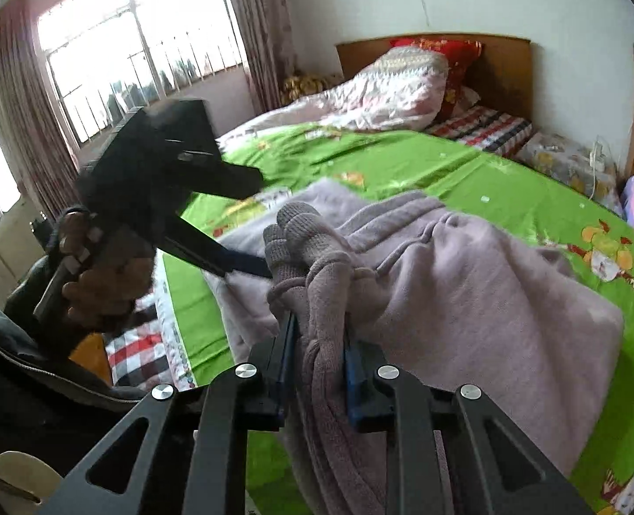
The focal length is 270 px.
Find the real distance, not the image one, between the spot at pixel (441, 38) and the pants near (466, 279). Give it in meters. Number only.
1.640
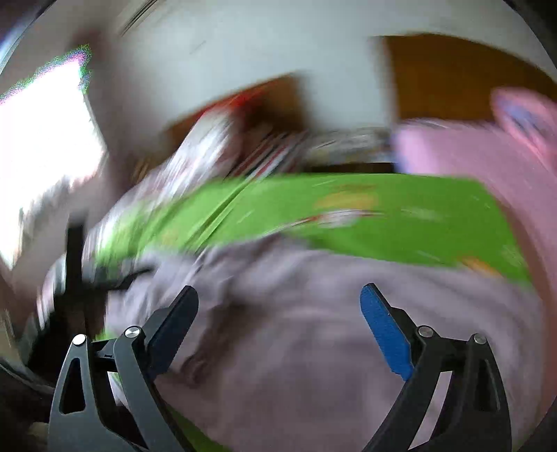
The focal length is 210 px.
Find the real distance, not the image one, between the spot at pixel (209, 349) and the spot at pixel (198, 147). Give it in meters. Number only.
1.395
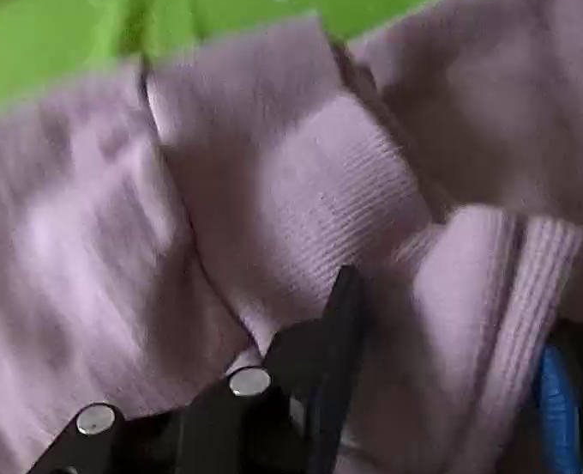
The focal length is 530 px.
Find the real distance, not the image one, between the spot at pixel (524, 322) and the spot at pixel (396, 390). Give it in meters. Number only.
0.030
